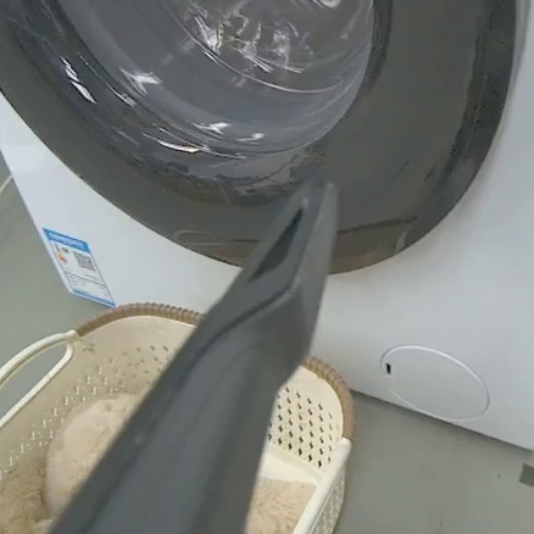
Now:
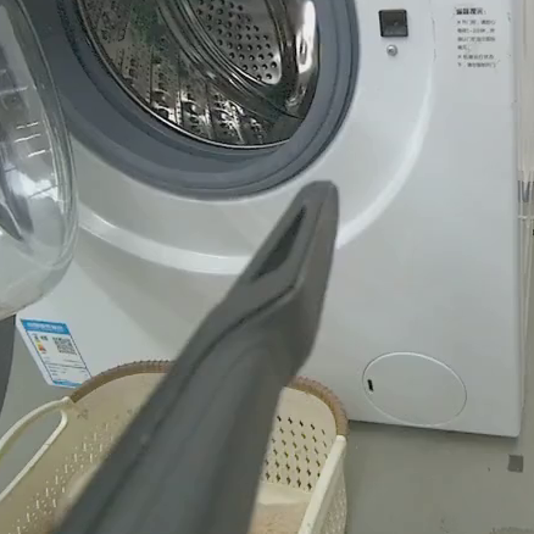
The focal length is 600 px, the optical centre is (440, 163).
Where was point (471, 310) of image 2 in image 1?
[511, 325]
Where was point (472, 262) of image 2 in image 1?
[523, 279]
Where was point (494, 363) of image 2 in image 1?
[526, 380]
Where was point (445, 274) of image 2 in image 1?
[489, 284]
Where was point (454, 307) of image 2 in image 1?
[492, 318]
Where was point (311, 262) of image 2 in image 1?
on the gripper
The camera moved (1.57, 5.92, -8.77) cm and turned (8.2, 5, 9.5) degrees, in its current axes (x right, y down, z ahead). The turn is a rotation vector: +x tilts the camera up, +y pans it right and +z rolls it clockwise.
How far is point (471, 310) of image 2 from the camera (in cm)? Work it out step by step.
Same point in image 1: (511, 325)
Lens distortion: small
Corrected for the turn = (511, 325) rotated by (-8.2, -5, -9.5) degrees = (495, 409)
Shift in y = 409 − 310 = 99 px
Pixels from centre = 409 − 163 = 246 px
Depth = (focal length × move down − pixels from centre × move ahead) ÷ shift = (600 × 5.92 − 246 × (-8.77)) ÷ 99 = (3552 − (-2157.42)) ÷ 99 = 5709.42 ÷ 99 = 57.7 cm
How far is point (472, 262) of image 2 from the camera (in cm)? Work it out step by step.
Same point in image 1: (523, 279)
Lens distortion: small
Corrected for the turn = (523, 279) rotated by (-8.2, -5, -9.5) degrees = (498, 358)
Shift in y = 358 − 262 = 96 px
Pixels from centre = 358 − 163 = 195 px
Depth = (focal length × move down − pixels from centre × move ahead) ÷ shift = (600 × 5.92 − 195 × (-8.77)) ÷ 96 = (3552 − (-1710.15)) ÷ 96 = 5262.15 ÷ 96 = 54.8 cm
